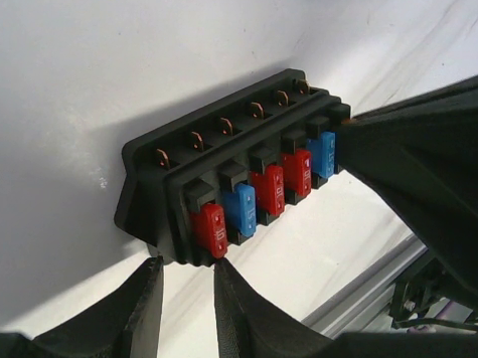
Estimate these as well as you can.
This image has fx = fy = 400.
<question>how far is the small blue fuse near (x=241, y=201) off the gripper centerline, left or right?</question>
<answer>right: 24 mm</answer>
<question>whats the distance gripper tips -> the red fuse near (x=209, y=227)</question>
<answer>31 mm</answer>
